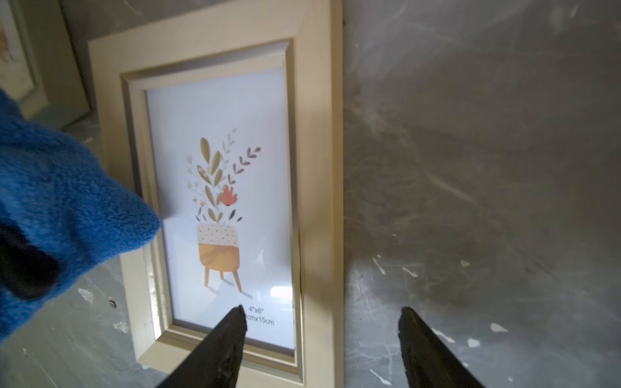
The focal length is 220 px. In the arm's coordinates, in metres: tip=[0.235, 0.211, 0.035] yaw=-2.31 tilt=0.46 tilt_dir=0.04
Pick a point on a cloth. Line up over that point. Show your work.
Cloth: pixel (67, 208)
Where the gripper would land: (326, 292)
Gap right in the image ≈ -0.109 m
Gap up in the image ≈ 0.044 m
Image right, in the arm's axes = (cos(yaw), sin(yaw)) = (cos(-2.31), sin(-2.31)) = (-0.674, -0.739)
Image up, in the arm's axes = (-sin(yaw), cos(yaw)) = (0.739, -0.674)
Move = gap right · image right + gap up · image up = -0.109 · (-0.674, -0.739) + 0.044 · (0.739, -0.674) = (0.106, 0.051) m
Target = tip + move = (0.235, 0.211) + (0.106, 0.051) = (0.341, 0.262) m
Distance to move = √(0.106² + 0.051²) = 0.118 m
Lined up to begin with (within 0.02 m)? 0.118 ≥ 0.02, so no
